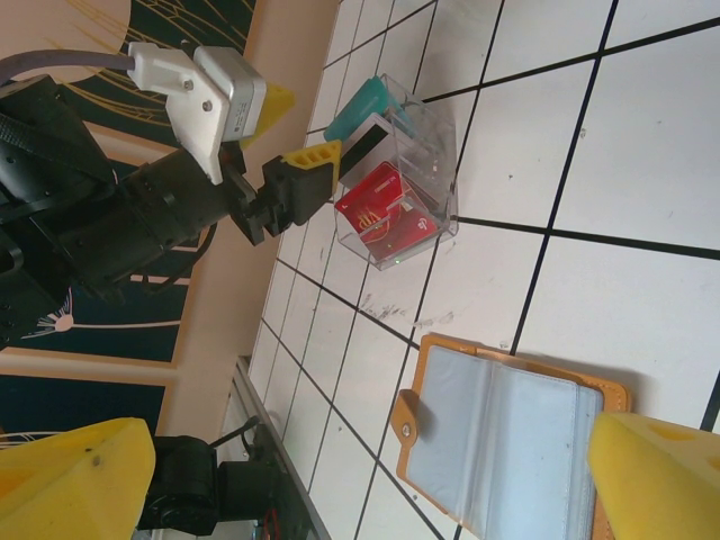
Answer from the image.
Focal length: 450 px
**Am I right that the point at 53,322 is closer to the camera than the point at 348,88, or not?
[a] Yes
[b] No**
[b]

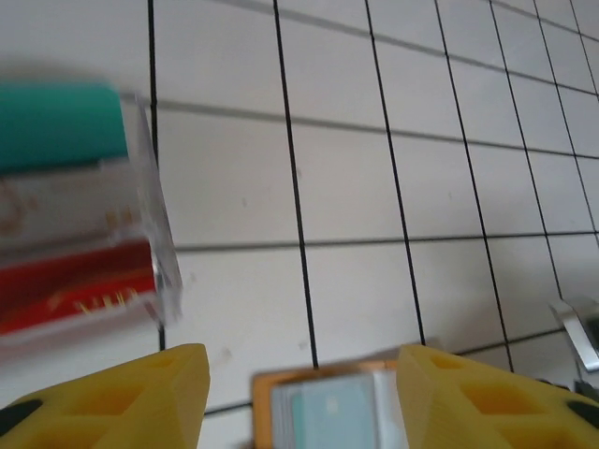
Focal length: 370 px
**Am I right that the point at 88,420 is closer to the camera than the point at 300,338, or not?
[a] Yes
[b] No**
[a]

